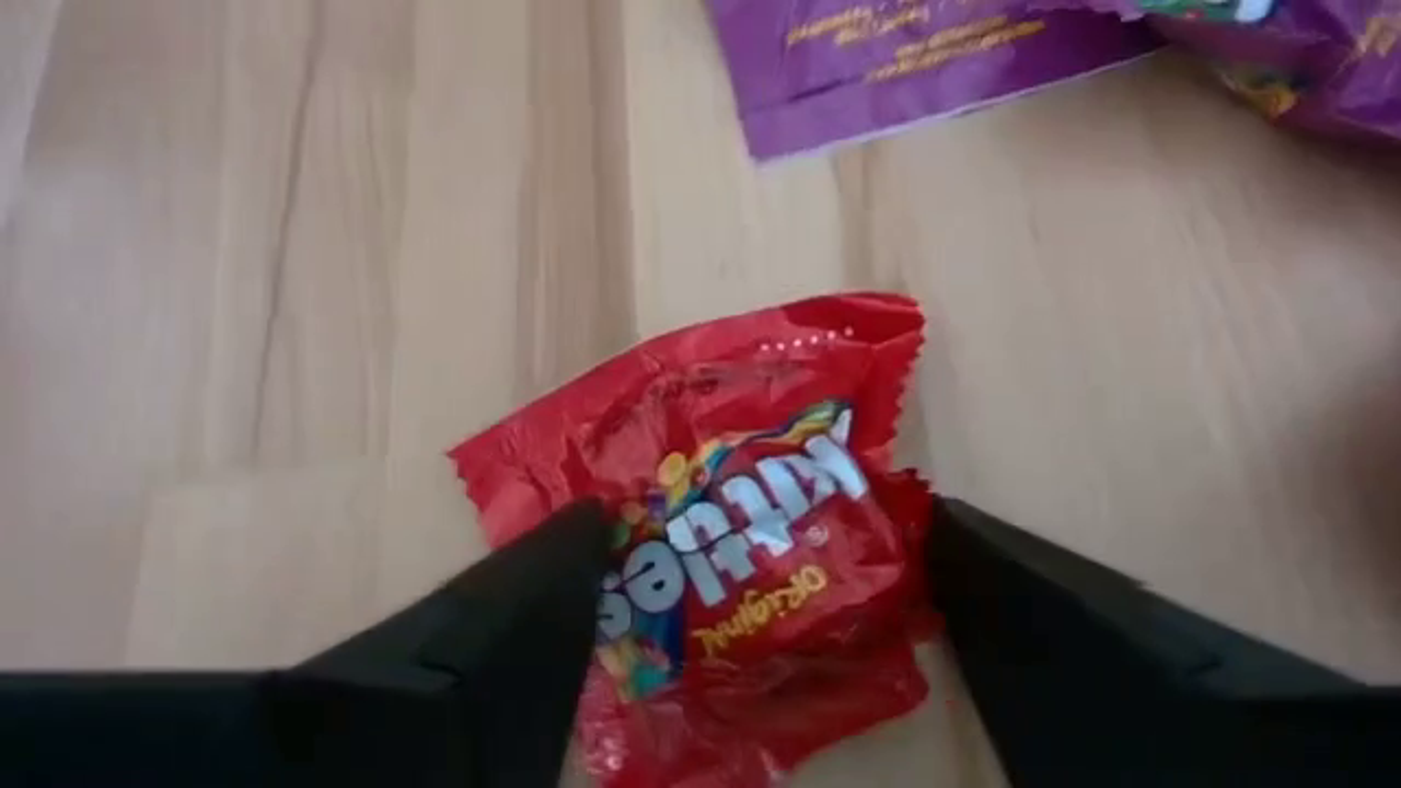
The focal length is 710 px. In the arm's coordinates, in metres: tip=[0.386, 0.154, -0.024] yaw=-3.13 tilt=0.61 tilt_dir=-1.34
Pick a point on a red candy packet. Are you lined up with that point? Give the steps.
Red candy packet: pixel (745, 473)
Going straight down, the gripper lands at: (771, 519)
Offset right in the picture ≈ -0.002 m
Offset up in the picture ≈ 0.004 m
Picture right, in the arm's axes = (cos(yaw), sin(yaw)) = (cos(-3.13), sin(-3.13)) = (-1.000, -0.012)
Picture up, in the arm's axes = (-sin(yaw), cos(yaw)) = (0.012, -1.000)
Move = offset right × picture right + offset up × picture up = -0.002 × (-1.000, -0.012) + 0.004 × (0.012, -1.000) = (0.002, -0.004) m
Goal = tip + move = (0.386, 0.154) + (0.002, -0.004) = (0.388, 0.150) m
Distance to move = √(0.002² + (-0.004)²) = 0.004 m
Lined up (within 0.02 m)? 0.004 < 0.02, so yes
